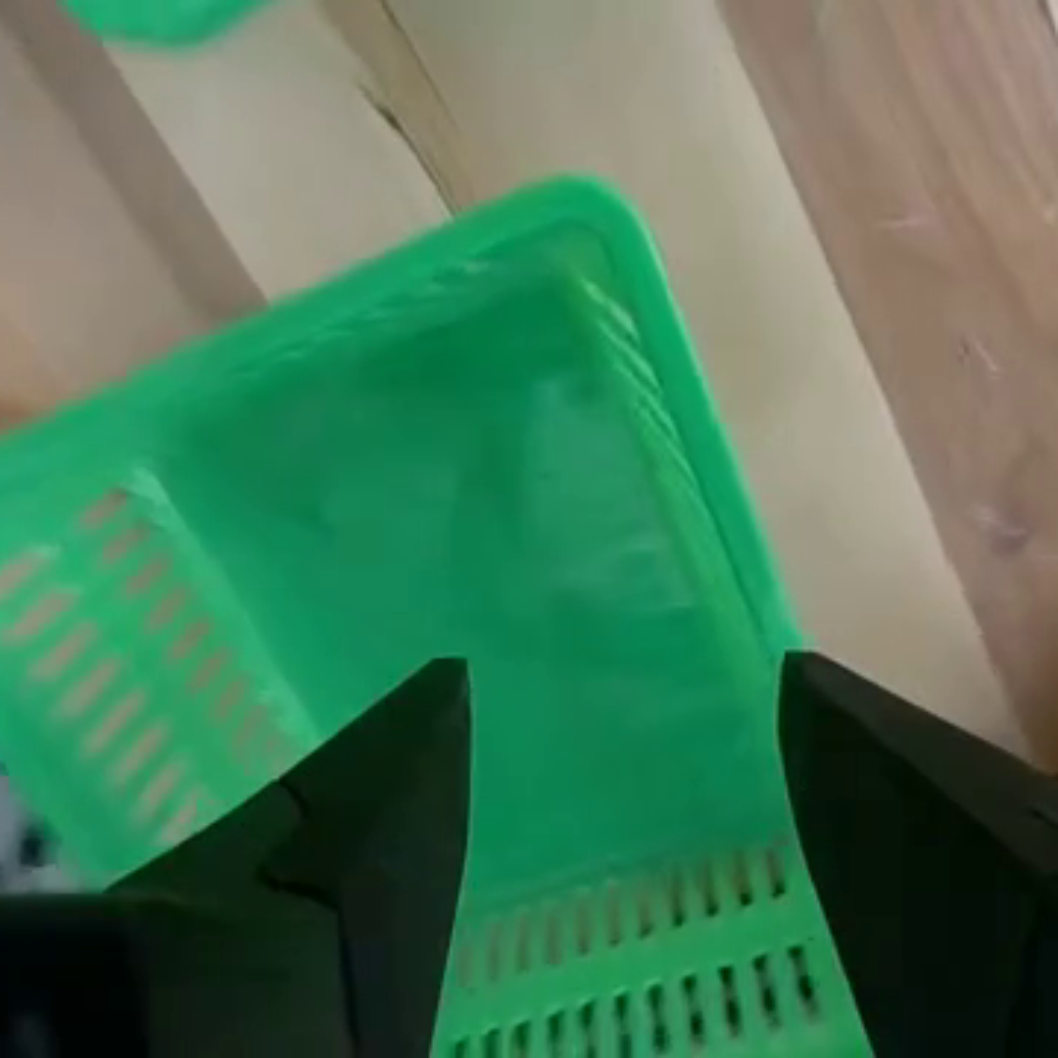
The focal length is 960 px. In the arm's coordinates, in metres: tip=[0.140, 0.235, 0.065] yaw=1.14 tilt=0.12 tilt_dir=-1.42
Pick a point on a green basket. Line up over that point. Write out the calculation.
Green basket: at (404, 480)
Spot straight below the gripper: (642, 465)
Error right in the image ≈ -0.045 m
Error up in the image ≈ -0.004 m
Image right, in the arm's axes = (cos(yaw), sin(yaw)) = (cos(1.14), sin(1.14)) = (0.418, 0.909)
Image up, in the arm's axes = (-sin(yaw), cos(yaw)) = (-0.909, 0.418)
Move = error right · image right + error up · image up = -0.045 · (0.418, 0.909) + (-0.004) · (-0.909, 0.418) = (-0.015, -0.043) m
New position = tip + move = (0.140, 0.235) + (-0.015, -0.043) = (0.125, 0.192) m
Distance to move = √((-0.015)² + (-0.043)²) = 0.046 m
Already lined up (within 0.02 m)? 0.046 ≥ 0.02, so no
